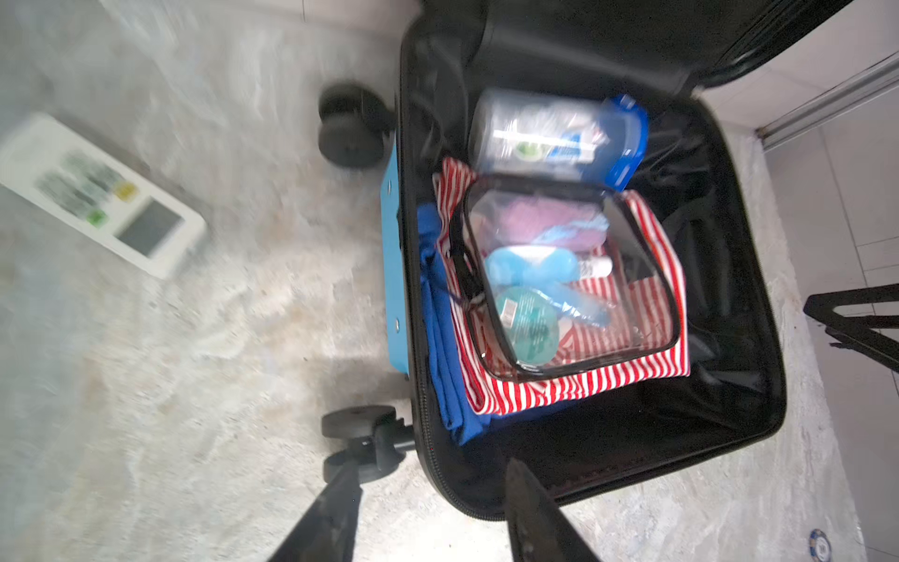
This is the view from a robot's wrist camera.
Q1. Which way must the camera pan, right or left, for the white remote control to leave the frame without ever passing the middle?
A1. right

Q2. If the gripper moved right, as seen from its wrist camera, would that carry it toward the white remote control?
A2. no

